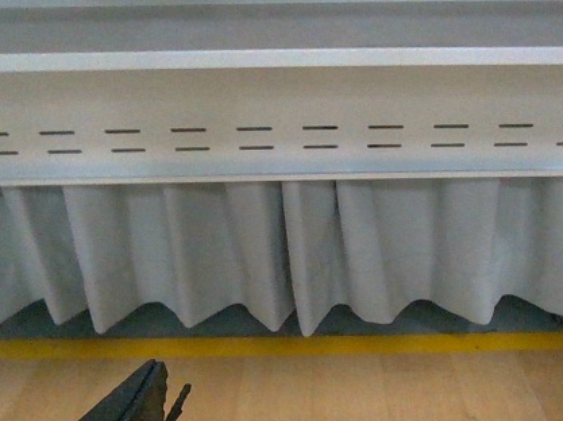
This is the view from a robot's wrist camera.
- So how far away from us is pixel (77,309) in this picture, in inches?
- Pixel (77,309) sits about 37.4 inches away.
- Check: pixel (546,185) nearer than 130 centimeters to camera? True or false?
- True
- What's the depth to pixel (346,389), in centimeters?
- It's roughly 85.3 centimeters from the lens.
